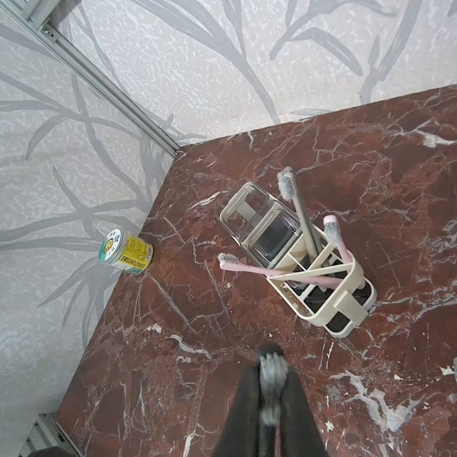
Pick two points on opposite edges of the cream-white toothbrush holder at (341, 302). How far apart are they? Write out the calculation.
Actual size ≈ 12.7 cm
Opposite edges: (286, 253), (364, 318)
Size in pixels = √((364 - 286)² + (318 - 253)²) = 102 px
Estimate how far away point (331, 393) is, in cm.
31.6
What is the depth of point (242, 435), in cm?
6.4
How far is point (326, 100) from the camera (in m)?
0.53
